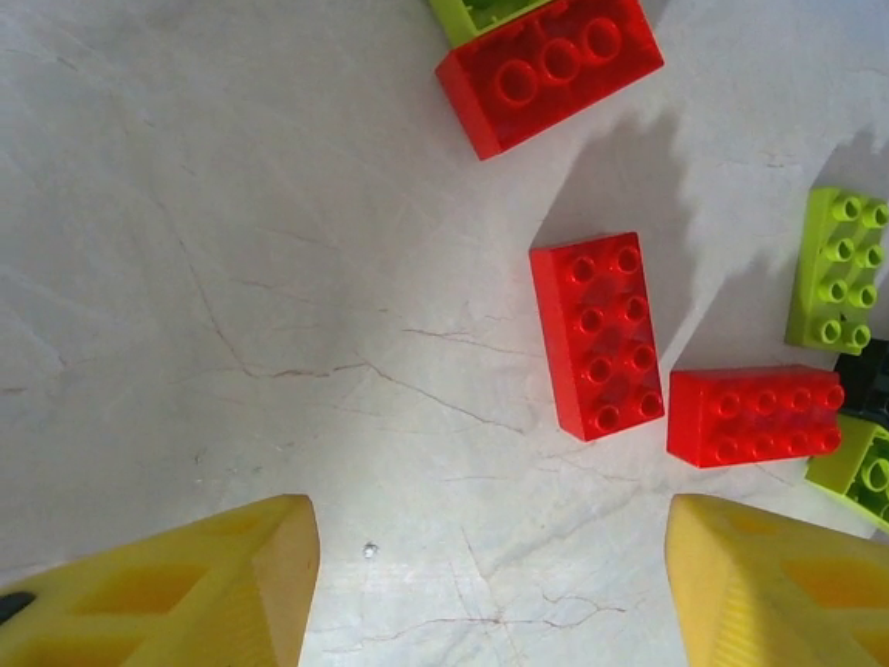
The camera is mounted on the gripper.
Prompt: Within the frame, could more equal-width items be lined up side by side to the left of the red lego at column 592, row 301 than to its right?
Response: Yes.

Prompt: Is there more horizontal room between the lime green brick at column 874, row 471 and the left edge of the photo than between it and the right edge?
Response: Yes.

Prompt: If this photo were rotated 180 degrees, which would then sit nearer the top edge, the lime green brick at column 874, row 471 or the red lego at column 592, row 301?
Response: The lime green brick.

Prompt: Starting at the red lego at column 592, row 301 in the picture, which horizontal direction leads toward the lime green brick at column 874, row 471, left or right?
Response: Right.

